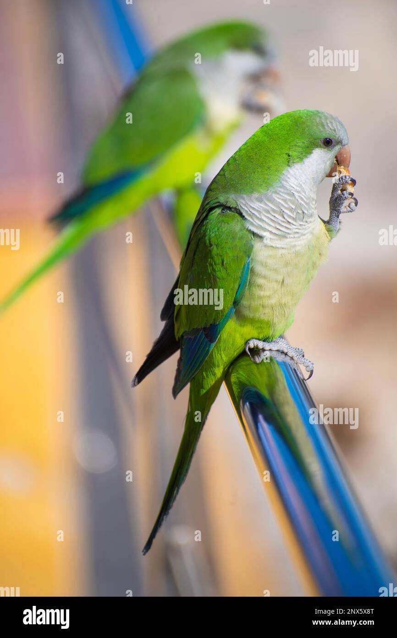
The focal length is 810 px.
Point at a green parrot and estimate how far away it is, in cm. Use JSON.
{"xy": [250, 263], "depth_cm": 47.4}
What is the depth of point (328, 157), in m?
0.462
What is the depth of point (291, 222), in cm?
46.2
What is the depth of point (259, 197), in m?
0.468
